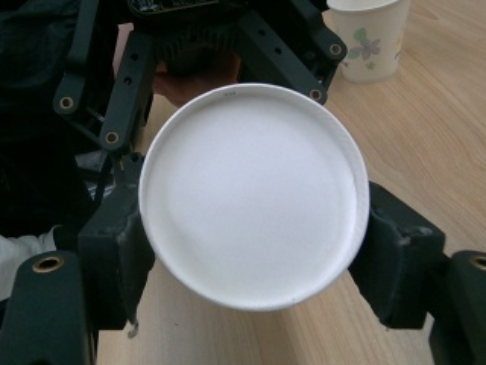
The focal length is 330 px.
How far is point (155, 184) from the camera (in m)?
0.077
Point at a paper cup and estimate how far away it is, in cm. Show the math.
Pixel: (252, 192)
Edge pixels: (140, 196), (368, 196)
Size in pixels = 368 − 140 = 228 px
Physical size ≈ 5.1 cm
Depth = focal length × physical size / size in pixels = 330 × 5.1 / 228 = 7.4 cm
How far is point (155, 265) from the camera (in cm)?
27.3
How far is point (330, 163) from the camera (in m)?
0.077
